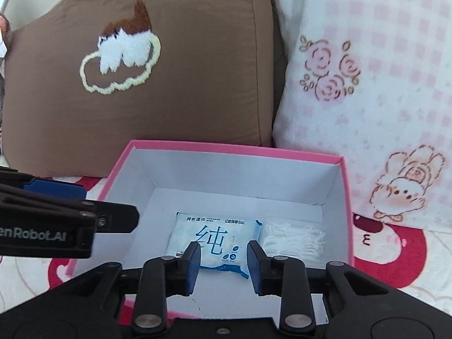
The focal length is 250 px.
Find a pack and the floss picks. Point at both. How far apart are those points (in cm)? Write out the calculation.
Pack: at (215, 237), depth ≈ 33.2 cm
Floss picks: at (293, 237), depth ≈ 31.1 cm
Difference in the image plane ≈ 10.0 cm
Depth difference = 33.2 - 31.1 = 2.1 cm
Distance = sqrt(difference in the image plane^2 + depth difference^2) = sqrt(10.0^2 + 2.1^2) = 10.2 cm
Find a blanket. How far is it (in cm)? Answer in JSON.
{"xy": [412, 261], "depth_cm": 28.6}
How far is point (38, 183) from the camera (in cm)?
15.2
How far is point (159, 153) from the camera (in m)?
0.344
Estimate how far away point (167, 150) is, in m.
0.336
